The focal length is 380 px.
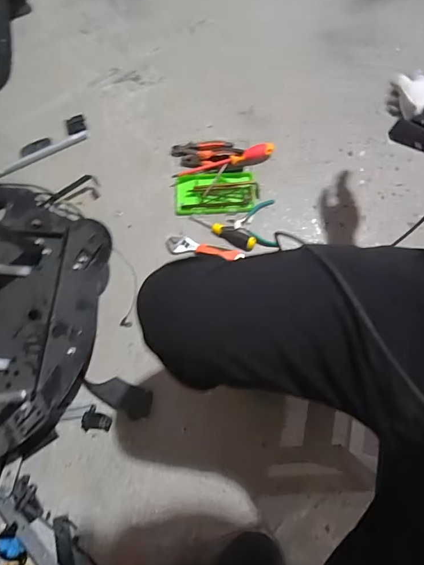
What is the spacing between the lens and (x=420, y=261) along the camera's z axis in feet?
1.364

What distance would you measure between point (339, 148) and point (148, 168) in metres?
0.485

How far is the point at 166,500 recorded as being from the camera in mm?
803

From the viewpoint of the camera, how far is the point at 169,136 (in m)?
0.956

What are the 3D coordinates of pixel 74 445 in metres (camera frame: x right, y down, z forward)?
(-0.276, 0.319, 0.831)

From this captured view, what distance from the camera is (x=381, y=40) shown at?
967 mm

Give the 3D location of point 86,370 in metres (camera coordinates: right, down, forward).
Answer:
(-0.262, 0.175, 0.841)

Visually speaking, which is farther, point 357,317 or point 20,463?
point 20,463

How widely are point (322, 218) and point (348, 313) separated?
0.569 m

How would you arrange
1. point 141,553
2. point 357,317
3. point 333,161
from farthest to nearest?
point 333,161 → point 141,553 → point 357,317

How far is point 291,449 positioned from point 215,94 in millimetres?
837

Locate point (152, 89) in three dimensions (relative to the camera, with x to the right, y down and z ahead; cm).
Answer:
(-16.2, -52.6, 97.6)

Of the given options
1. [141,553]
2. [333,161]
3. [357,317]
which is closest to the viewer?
[357,317]

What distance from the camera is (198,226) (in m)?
0.904

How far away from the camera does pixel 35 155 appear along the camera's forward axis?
3.125ft

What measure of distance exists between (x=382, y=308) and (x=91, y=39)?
1.114 m

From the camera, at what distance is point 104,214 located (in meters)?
0.912

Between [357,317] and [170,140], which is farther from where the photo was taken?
[170,140]

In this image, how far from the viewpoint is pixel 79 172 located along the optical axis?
0.920 metres

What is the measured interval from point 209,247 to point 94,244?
255 millimetres

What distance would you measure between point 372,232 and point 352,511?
56.3cm

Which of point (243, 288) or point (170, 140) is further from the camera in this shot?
point (170, 140)

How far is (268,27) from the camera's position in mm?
951
